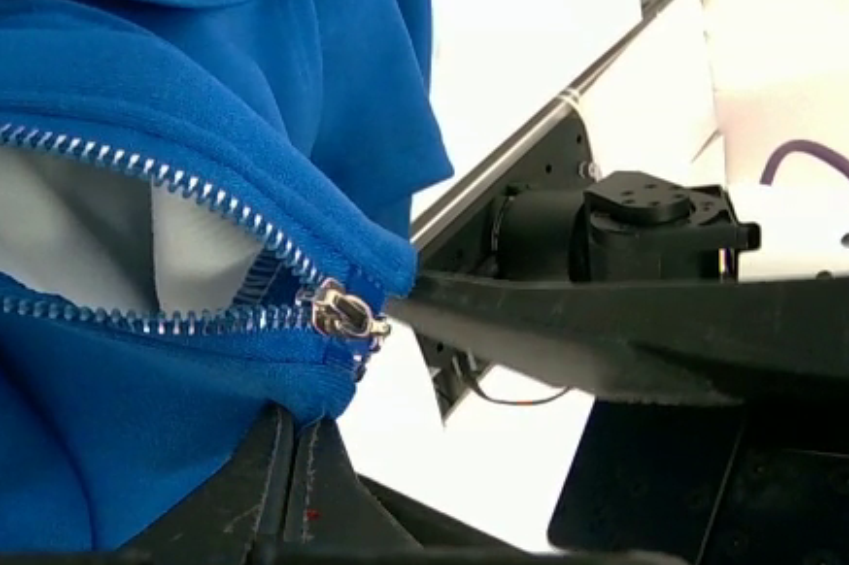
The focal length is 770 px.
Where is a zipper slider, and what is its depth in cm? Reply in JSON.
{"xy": [344, 315], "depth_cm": 14.2}
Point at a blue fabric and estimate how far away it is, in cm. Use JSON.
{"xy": [224, 22], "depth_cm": 25.5}
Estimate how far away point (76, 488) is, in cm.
20.3
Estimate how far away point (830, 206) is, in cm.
37.5
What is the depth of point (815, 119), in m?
0.598
